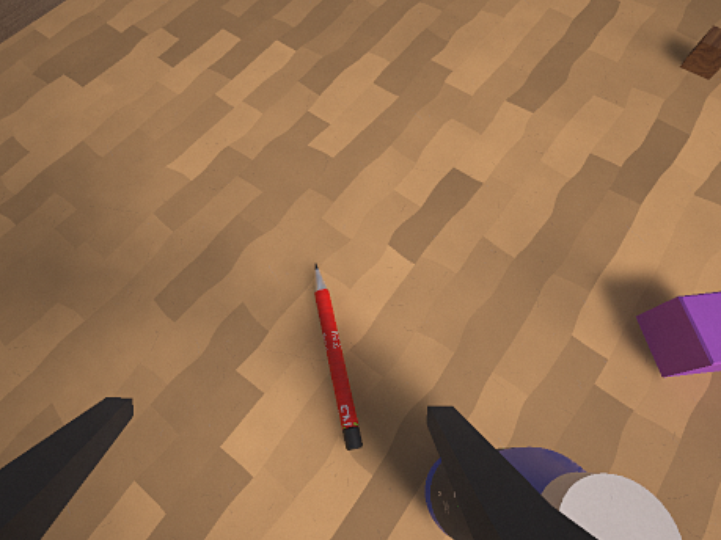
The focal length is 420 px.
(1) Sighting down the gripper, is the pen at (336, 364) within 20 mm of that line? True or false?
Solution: false
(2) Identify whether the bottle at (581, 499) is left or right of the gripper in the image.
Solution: Right.
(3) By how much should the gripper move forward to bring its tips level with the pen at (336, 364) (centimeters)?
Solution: Estimated 13 cm.
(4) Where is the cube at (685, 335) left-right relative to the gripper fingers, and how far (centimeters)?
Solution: That's 21 cm to the right.
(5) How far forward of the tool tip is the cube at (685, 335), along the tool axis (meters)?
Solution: The cube at (685, 335): 0.11 m.
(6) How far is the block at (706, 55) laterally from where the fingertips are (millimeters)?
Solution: About 318 mm to the right.
